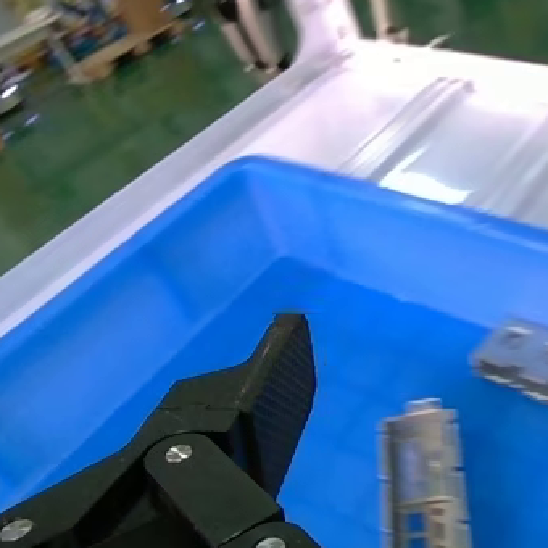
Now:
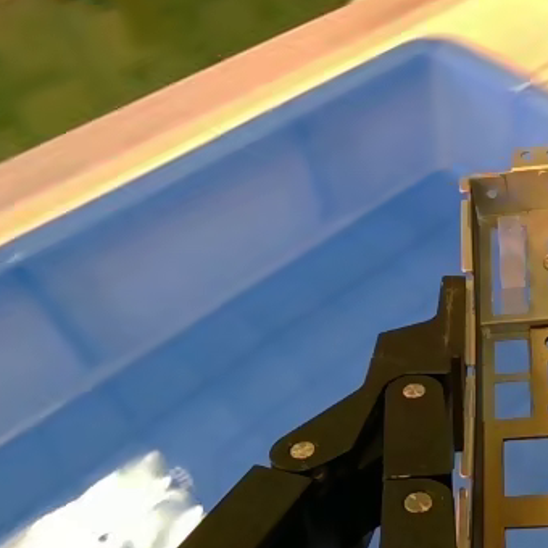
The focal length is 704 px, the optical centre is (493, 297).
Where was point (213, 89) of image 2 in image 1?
[75, 244]
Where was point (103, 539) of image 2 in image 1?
out of view
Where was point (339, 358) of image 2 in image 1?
hidden
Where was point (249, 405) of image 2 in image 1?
hidden
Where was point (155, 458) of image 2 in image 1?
hidden
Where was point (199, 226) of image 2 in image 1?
[79, 349]
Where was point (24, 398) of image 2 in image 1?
out of view
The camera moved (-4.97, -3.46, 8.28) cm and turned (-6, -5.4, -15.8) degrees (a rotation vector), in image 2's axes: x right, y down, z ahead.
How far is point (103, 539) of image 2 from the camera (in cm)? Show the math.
Same point in image 1: out of view, so can't triangulate
Estimated depth ≈ 24.0 cm
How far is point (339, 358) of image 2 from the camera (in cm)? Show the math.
Same point in image 1: hidden, so can't triangulate
Estimated depth ≈ 29.0 cm
